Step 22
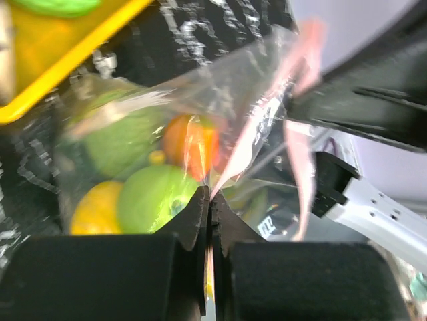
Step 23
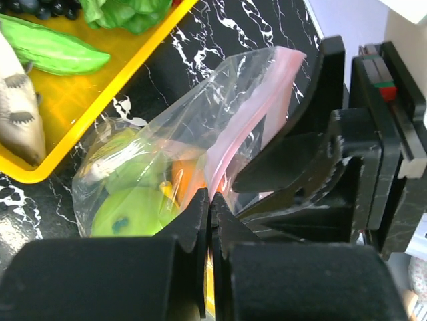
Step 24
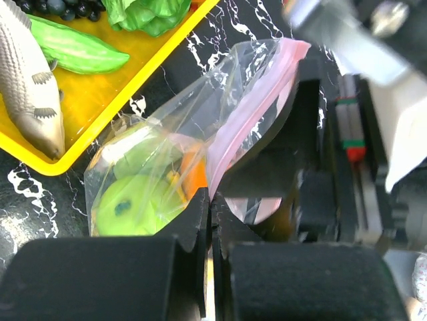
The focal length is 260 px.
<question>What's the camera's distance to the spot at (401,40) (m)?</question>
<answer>Approx. 0.062 metres.</answer>
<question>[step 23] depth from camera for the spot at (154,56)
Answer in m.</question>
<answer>Approx. 0.368 metres.</answer>
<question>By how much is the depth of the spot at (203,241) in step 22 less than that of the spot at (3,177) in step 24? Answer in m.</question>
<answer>0.219 metres.</answer>
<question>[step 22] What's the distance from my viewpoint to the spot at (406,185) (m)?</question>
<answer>Approx. 0.627 metres.</answer>
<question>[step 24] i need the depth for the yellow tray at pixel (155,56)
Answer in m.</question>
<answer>Approx. 0.310 metres.</answer>
